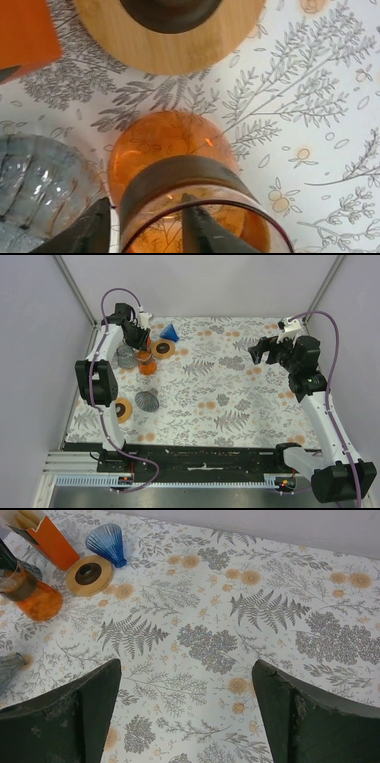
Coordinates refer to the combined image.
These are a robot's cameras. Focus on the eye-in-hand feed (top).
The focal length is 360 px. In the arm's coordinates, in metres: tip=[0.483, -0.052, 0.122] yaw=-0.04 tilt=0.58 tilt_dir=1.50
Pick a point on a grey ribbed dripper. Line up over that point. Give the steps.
Grey ribbed dripper: pixel (8, 194)
Going straight down, the gripper lands at: (145, 205)
Error right in the picture ≈ -0.070 m
Error up in the picture ≈ -0.009 m, ignoring height (the point only appears above the landing spot because of the viewpoint)
Picture right, in the arm's axes = (cos(yaw), sin(yaw)) = (cos(-0.04), sin(-0.04)) = (0.999, -0.040)
Picture up, in the arm's axes = (-sin(yaw), cos(yaw)) = (0.040, 0.999)
Move = error right × picture right + error up × picture up = -0.070 × (0.999, -0.040) + (-0.009) × (0.040, 0.999) = (-0.070, -0.006) m
Target = tip + move = (0.483, -0.052) + (-0.070, -0.006) = (0.413, -0.058) m
Distance to move = √((-0.070)² + (-0.006)²) = 0.070 m
Already lined up (within 0.02 m)? 0.070 ≥ 0.02, so no
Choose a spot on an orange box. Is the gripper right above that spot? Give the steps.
Orange box: pixel (12, 2)
Going straight down, the gripper lands at: (145, 205)
Error right in the picture ≈ -0.053 m
Error up in the picture ≈ 0.081 m
Picture right, in the arm's axes = (cos(yaw), sin(yaw)) = (cos(-0.04), sin(-0.04)) = (0.999, -0.040)
Picture up, in the arm's axes = (-sin(yaw), cos(yaw)) = (0.040, 0.999)
Move = error right × picture right + error up × picture up = -0.053 × (0.999, -0.040) + 0.081 × (0.040, 0.999) = (-0.050, 0.083) m
Target = tip + move = (0.483, -0.052) + (-0.050, 0.083) = (0.433, 0.031) m
Distance to move = √((-0.050)² + 0.083²) = 0.097 m
Lined up (within 0.02 m)? 0.097 ≥ 0.02, so no
